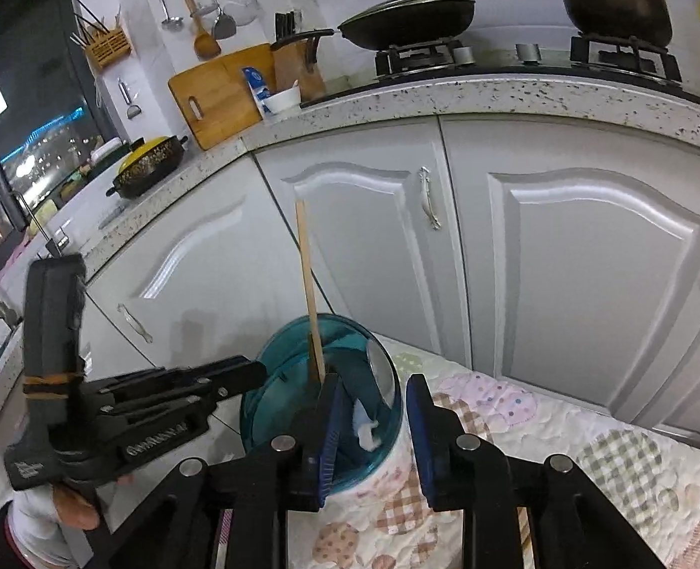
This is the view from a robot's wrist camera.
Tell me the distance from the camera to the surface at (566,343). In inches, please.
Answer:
roughly 17.6 in
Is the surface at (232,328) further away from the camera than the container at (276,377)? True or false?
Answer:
true
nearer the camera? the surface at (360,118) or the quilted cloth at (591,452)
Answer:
the quilted cloth at (591,452)
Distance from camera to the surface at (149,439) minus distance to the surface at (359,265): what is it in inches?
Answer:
roughly -23.7 in
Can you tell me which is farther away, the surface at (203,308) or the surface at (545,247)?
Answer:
the surface at (203,308)
